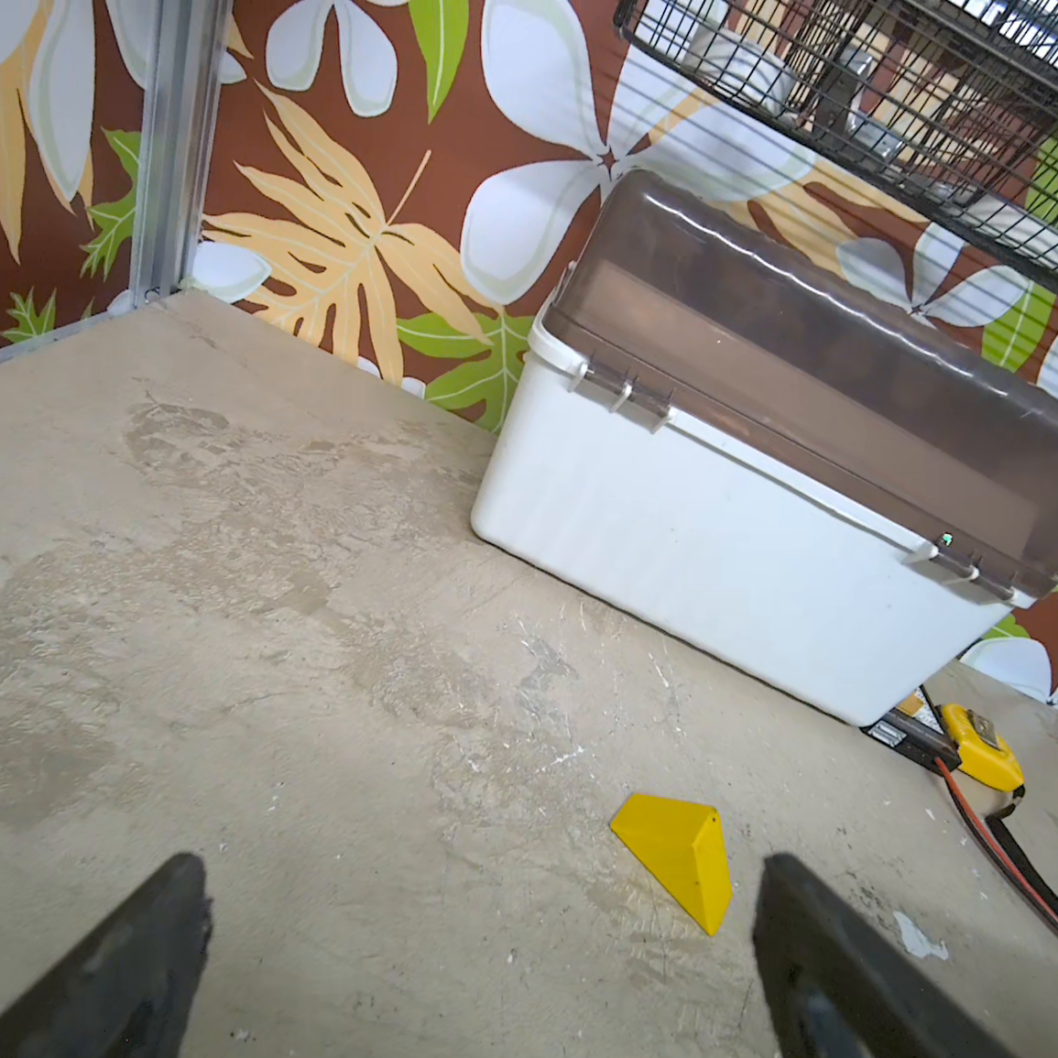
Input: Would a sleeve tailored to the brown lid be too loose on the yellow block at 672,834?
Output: yes
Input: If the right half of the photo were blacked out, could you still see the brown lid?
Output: no
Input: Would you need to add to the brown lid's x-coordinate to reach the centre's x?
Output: no
